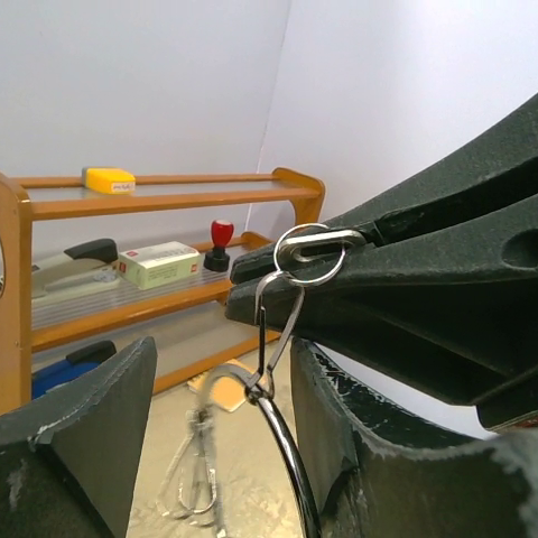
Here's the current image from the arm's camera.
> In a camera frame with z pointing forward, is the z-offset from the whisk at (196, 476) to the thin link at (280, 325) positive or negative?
Negative
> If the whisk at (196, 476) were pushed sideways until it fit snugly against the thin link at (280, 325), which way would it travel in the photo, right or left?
Right
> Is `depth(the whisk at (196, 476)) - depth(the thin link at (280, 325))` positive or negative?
Positive
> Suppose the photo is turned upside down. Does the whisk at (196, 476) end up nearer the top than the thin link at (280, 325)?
Yes
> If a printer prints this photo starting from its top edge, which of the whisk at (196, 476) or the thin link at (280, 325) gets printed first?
The thin link
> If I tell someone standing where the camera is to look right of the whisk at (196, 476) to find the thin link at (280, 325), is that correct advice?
Yes
